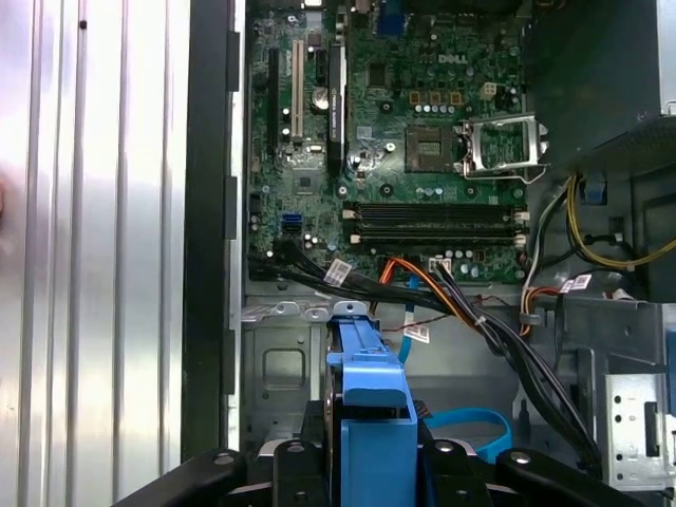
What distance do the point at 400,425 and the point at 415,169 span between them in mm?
286

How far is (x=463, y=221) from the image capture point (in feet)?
1.19

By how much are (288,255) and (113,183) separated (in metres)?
0.19

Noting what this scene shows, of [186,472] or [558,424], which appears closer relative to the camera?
[186,472]

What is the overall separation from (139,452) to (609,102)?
0.45m

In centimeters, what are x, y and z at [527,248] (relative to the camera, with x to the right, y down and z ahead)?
(17.1, -1.0, 37.3)

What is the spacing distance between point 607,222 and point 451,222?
0.15 metres

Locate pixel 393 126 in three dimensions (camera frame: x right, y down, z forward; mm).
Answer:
(51, -118, 371)

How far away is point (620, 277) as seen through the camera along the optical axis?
35.8 cm

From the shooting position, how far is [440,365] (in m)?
0.38

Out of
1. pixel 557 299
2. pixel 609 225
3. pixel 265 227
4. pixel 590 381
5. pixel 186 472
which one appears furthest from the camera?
pixel 609 225

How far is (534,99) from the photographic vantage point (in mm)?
370

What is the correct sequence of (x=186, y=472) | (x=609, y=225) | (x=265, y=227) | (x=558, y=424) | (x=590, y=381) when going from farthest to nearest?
(x=609, y=225) → (x=265, y=227) → (x=590, y=381) → (x=558, y=424) → (x=186, y=472)

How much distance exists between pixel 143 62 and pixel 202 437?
34.6 centimetres

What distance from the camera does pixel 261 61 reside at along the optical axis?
14.50 inches

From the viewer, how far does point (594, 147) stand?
0.29m

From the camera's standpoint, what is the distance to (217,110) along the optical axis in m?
0.21

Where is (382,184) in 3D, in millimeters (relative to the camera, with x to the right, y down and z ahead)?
(41, -66, 367)

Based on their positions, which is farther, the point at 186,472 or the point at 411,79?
the point at 411,79

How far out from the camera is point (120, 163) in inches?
14.83

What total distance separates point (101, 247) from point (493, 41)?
401mm

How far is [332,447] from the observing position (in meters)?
0.12

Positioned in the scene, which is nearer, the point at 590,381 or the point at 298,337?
the point at 590,381
